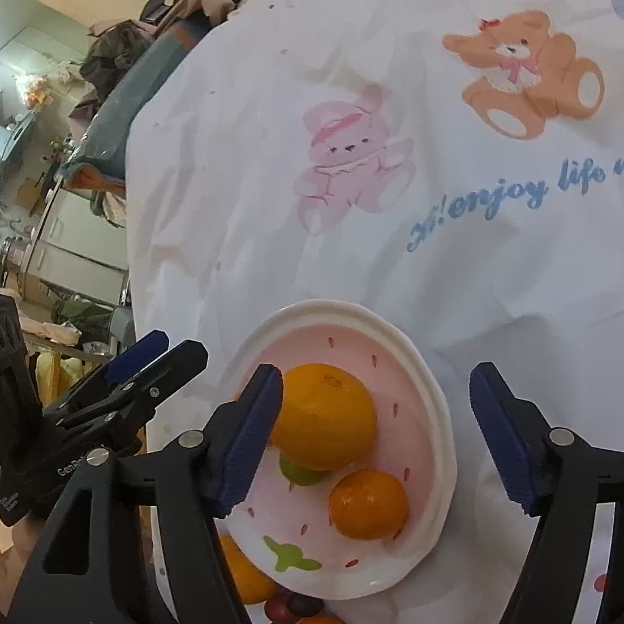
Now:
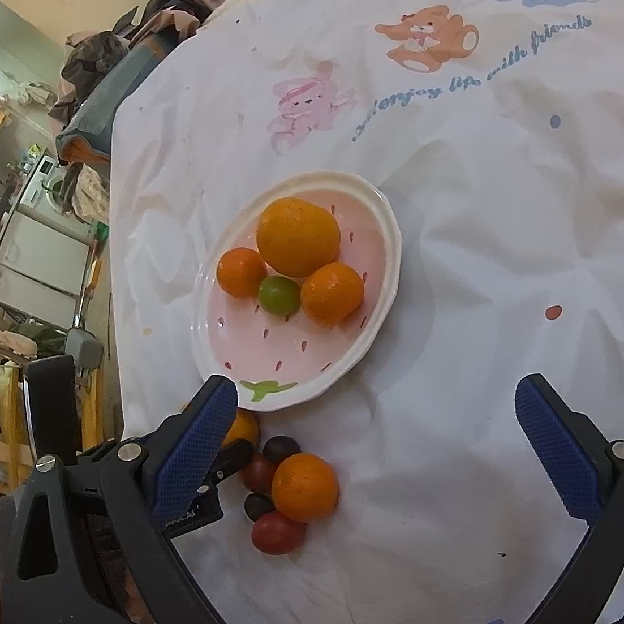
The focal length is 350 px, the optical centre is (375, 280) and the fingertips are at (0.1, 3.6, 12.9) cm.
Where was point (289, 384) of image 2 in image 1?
[313, 562]
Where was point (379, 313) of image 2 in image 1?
[419, 544]
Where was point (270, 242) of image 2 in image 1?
[287, 431]
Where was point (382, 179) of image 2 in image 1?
[443, 343]
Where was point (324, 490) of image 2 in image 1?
out of view
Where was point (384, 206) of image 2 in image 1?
[440, 403]
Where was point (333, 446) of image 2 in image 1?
[354, 619]
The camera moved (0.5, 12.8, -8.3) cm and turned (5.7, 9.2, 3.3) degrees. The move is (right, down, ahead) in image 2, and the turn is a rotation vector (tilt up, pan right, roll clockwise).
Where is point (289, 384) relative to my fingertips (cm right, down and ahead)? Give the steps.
Match in image 1: (313, 562)
Lens distortion: too large to triangulate
Estimated depth ≈ 22.5 cm
Right of the camera ≈ -5.9 cm
Down from the camera ≈ 7.0 cm
From the fingertips = (right, down, depth) − fingertips = (-5.9, 7.0, 22.5) − (0.1, 3.6, 12.9) = (-6.0, 3.4, 9.6) cm
Between the fingers? no
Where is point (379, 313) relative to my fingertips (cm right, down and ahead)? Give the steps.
Match in image 1: (419, 544)
Lens distortion: too large to triangulate
Estimated depth ≈ 20.7 cm
Right of the camera = (x − centre x) × depth ÷ focal length = (379 − 375) × 20.7 ÷ 350 = 0.2 cm
Down from the camera = (y − centre y) × depth ÷ focal length = (313 − 280) × 20.7 ÷ 350 = 2.0 cm
From the fingertips = (right, down, depth) − fingertips = (0.2, 2.0, 20.7) − (0.1, 3.6, 12.9) = (0.1, -1.6, 7.8) cm
Between the fingers? no
